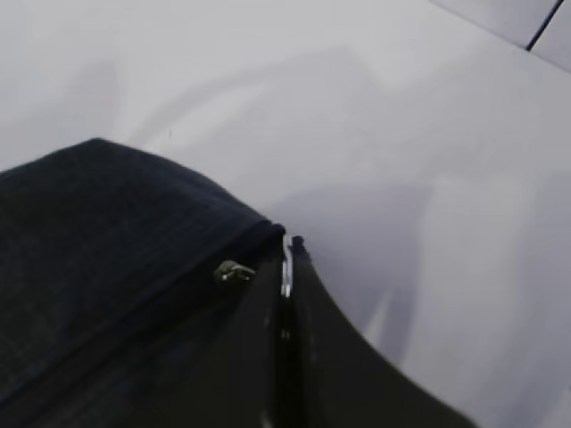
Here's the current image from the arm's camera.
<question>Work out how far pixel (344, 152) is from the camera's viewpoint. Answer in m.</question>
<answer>I'd estimate 0.30 m.</answer>
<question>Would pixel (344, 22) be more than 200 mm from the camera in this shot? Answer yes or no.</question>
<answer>Yes</answer>
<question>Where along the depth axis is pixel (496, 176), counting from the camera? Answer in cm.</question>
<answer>28 cm or so.</answer>
